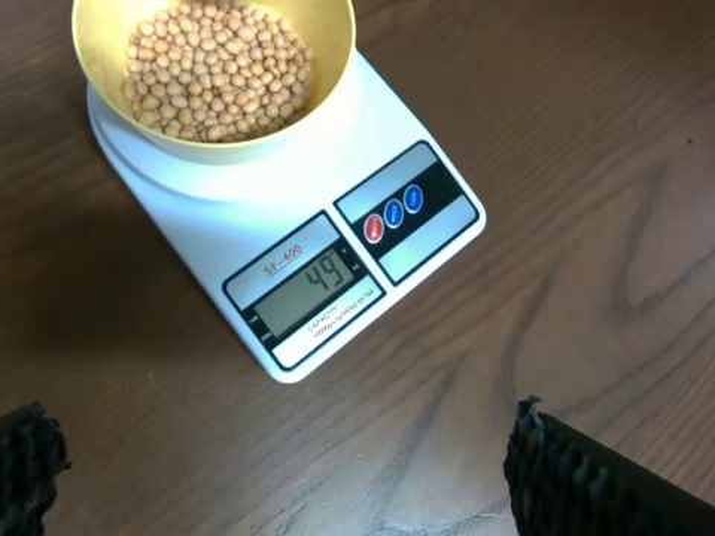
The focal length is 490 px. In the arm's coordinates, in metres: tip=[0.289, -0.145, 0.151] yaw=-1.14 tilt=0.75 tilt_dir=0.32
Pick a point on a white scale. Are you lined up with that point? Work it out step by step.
White scale: pixel (313, 230)
Where the gripper would land, going straight down: (257, 422)
Offset right in the image ≈ 0.025 m
Offset up in the image ≈ 0.095 m
Image right, in the arm's axes = (cos(yaw), sin(yaw)) = (cos(-1.14), sin(-1.14)) = (0.418, -0.909)
Image up, in the arm's axes = (-sin(yaw), cos(yaw)) = (0.909, 0.418)
Move = offset right × image right + offset up × image up = 0.025 × (0.418, -0.909) + 0.095 × (0.909, 0.418) = (0.097, 0.017) m
New position = tip + move = (0.289, -0.145) + (0.097, 0.017) = (0.386, -0.128) m
Length of the move = √(0.097² + 0.017²) = 0.098 m
Lined up (within 0.02 m)? 0.098 ≥ 0.02, so no
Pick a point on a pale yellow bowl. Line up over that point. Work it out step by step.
Pale yellow bowl: pixel (105, 23)
Where the gripper would land, going straight down: (257, 422)
Offset right in the image ≈ -0.075 m
Offset up in the image ≈ 0.168 m
Image right, in the arm's axes = (cos(yaw), sin(yaw)) = (cos(-1.14), sin(-1.14)) = (0.418, -0.909)
Image up, in the arm's axes = (-sin(yaw), cos(yaw)) = (0.909, 0.418)
Move = offset right × image right + offset up × image up = -0.075 × (0.418, -0.909) + 0.168 × (0.909, 0.418) = (0.121, 0.138) m
New position = tip + move = (0.289, -0.145) + (0.121, 0.138) = (0.410, -0.007) m
Length of the move = √(0.121² + 0.138²) = 0.184 m
Lined up before the move (within 0.02 m)? 0.184 ≥ 0.02, so no
